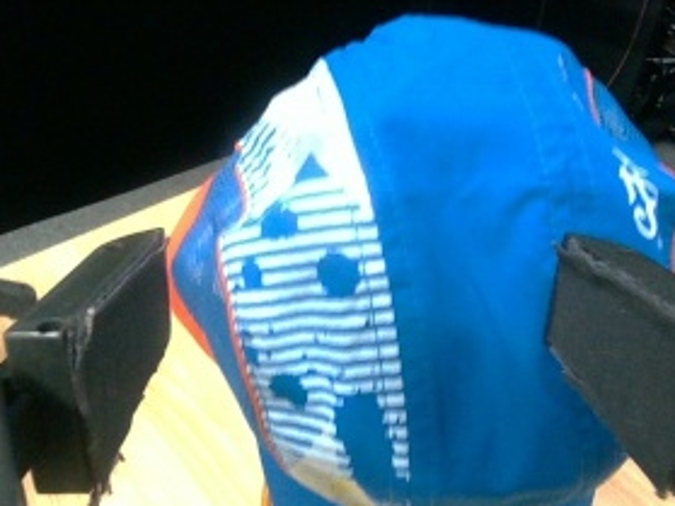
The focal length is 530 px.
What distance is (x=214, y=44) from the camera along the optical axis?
1230 mm

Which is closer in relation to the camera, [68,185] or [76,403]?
[76,403]

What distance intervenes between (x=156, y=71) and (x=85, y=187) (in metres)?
0.344

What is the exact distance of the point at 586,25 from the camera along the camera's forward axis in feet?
4.264

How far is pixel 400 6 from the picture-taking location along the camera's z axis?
146.0 centimetres

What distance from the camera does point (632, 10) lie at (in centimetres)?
120.6

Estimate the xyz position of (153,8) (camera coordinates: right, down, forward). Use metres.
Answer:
(-0.398, -0.528, 1.095)

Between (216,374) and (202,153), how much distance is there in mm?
1144

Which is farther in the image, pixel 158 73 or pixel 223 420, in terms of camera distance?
pixel 158 73

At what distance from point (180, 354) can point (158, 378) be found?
0.024 m

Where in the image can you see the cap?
(448, 277)

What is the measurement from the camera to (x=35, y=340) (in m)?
0.063

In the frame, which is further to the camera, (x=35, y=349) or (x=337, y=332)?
(x=337, y=332)

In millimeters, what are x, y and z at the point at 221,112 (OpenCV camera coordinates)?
(-309, -372, 1366)

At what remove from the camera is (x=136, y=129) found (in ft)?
4.132

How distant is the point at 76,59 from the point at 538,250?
120.3cm

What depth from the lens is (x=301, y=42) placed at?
4.461ft

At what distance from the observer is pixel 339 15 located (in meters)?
1.374
